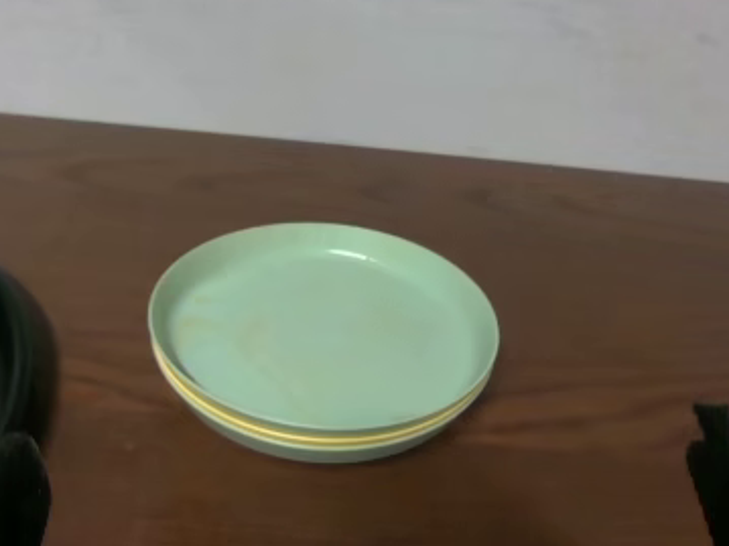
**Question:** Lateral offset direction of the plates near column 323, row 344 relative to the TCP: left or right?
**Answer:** left

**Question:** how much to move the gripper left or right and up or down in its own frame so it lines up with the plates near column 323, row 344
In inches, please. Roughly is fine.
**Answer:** left by 1 in, down by 5 in

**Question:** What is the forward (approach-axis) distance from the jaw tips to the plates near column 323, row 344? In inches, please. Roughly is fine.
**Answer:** 9 in

